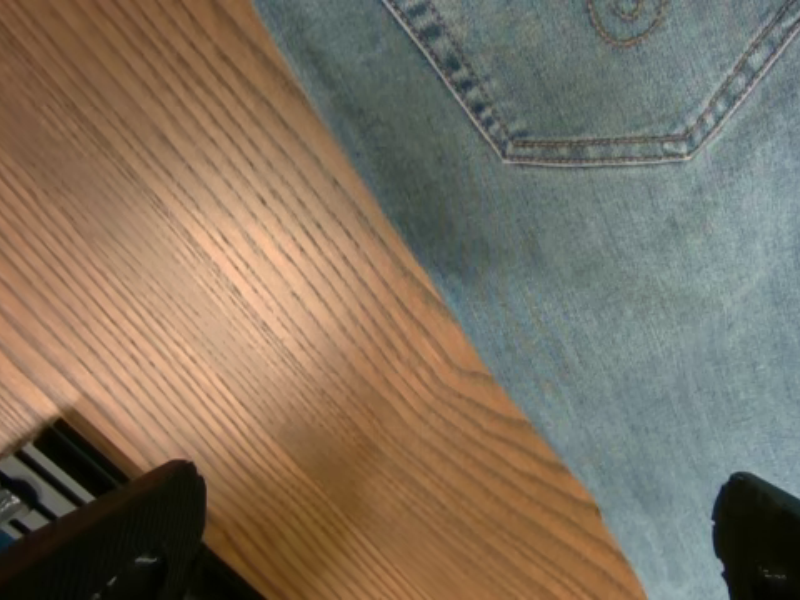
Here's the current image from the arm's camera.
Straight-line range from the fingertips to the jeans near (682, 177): 0.157 m.
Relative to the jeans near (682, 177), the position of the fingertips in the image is lower.
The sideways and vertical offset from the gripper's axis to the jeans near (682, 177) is 0.082 m right and 0.025 m up.
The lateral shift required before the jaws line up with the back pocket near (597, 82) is 0.048 m right.
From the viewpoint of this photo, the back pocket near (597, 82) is 0.189 m away.
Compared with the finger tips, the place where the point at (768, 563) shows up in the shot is lower.
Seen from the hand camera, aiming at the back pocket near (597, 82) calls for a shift up.
